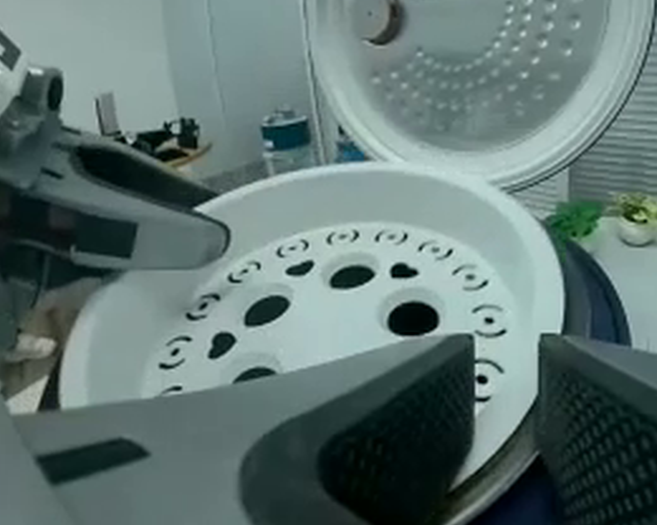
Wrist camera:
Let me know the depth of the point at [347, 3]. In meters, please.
0.292 meters.

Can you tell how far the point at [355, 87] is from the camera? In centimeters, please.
31.6 centimeters.

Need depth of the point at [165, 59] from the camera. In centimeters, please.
261.5 centimeters.

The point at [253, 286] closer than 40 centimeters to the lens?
Yes.

